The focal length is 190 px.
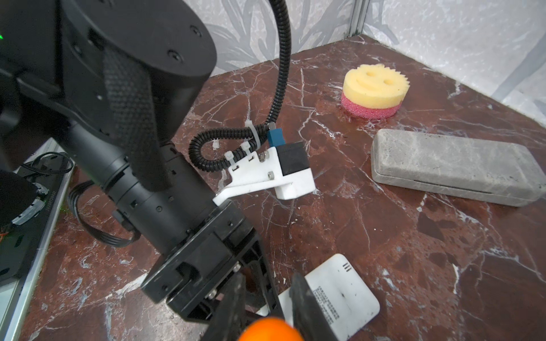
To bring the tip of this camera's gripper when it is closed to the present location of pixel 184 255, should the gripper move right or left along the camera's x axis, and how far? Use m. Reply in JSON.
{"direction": "left", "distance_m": 0.043}

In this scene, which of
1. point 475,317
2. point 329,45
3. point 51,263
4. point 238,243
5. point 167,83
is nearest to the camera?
point 167,83

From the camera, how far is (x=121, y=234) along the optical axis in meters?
0.244

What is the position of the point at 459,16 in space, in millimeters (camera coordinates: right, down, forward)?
(373, -281, 371)

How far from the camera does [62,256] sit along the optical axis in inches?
9.27

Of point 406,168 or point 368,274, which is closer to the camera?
point 368,274

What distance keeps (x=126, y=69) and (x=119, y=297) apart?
233 millimetres

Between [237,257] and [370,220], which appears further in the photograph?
[370,220]

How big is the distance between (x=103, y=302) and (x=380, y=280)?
0.285 m

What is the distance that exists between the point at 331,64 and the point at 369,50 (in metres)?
0.117

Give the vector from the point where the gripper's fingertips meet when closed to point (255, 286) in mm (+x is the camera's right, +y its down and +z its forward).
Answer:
(-7, 35, 59)

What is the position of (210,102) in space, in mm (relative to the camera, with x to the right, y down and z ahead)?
(-115, -135, 401)

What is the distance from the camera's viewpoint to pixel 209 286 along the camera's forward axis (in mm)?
118

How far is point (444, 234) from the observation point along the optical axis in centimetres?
21.0

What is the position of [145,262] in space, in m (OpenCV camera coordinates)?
(-0.139, 0.098, 0.221)

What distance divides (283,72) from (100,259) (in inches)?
11.12

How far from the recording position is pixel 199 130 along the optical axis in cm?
35.1

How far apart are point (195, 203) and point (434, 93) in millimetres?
450

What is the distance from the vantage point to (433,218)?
0.221 metres

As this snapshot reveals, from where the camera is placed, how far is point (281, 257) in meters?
0.211

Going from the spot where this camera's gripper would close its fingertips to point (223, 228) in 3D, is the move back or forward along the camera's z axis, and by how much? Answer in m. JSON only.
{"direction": "forward", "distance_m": 0.019}

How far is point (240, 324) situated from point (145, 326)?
17.8cm

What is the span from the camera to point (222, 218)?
113mm

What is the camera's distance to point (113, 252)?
23.2 cm

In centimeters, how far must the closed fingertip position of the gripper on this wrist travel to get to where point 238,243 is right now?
4.2

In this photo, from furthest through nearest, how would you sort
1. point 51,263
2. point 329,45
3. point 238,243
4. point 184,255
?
1. point 329,45
2. point 51,263
3. point 238,243
4. point 184,255

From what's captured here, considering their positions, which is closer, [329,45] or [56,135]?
[56,135]
